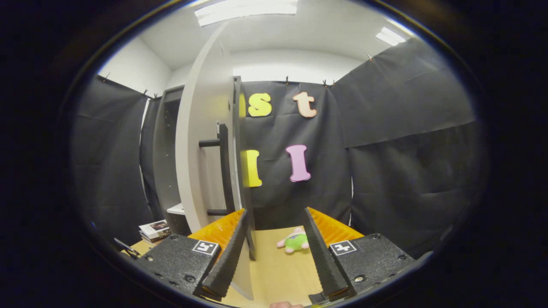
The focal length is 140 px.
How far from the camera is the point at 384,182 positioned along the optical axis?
1.826 feet

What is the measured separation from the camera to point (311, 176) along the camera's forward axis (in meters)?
0.85

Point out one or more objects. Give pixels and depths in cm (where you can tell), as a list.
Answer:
- plush toy (294,241): 48.4 cm
- door (201,141)

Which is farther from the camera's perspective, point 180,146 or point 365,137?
point 365,137

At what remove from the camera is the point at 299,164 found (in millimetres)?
856

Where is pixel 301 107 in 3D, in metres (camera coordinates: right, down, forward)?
(0.187, -0.400, 0.909)

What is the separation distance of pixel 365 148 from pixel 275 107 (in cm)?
67.2

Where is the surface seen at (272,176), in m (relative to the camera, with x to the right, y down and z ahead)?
(-0.015, 0.135, 0.857)

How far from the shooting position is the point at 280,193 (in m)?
0.84

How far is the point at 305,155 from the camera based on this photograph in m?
0.87

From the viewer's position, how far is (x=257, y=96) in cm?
90.5

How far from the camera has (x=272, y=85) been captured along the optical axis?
923 millimetres

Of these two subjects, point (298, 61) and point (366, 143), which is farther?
point (298, 61)

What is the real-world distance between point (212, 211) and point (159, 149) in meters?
0.39

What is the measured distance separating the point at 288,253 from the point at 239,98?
75.2 cm

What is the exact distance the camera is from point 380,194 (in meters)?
0.57

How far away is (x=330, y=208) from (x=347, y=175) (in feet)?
0.93

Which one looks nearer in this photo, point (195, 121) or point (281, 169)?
point (195, 121)
